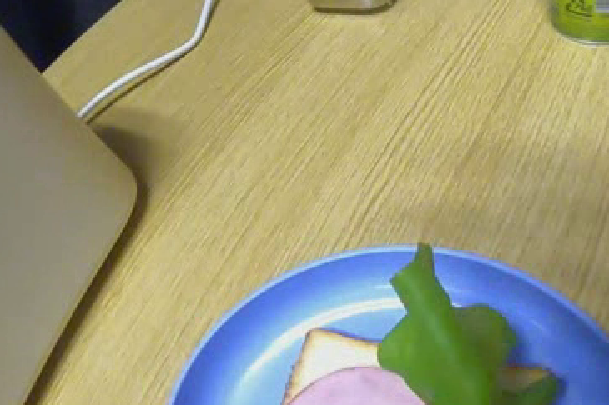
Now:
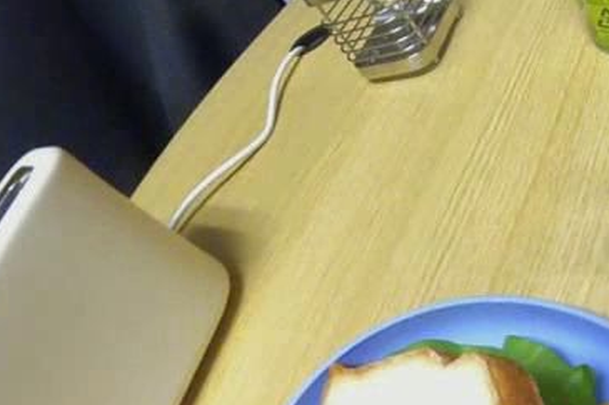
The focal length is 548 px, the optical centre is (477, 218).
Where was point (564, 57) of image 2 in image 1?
[519, 29]
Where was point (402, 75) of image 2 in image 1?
[351, 11]
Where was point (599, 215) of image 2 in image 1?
[534, 187]
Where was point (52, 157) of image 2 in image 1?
out of view
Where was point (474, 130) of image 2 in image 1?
[419, 82]
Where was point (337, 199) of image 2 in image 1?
[263, 125]
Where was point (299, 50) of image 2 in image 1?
out of view
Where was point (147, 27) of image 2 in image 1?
out of view
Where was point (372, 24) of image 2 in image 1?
out of view
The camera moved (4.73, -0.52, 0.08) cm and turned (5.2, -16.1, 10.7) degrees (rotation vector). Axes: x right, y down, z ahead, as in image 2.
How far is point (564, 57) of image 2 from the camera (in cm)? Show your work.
Match in image 1: (519, 29)
Lens distortion: too large to triangulate
Depth: about 36.7 cm
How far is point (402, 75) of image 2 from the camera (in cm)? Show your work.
Match in image 1: (351, 11)
Lens distortion: too large to triangulate
Depth: about 43.2 cm
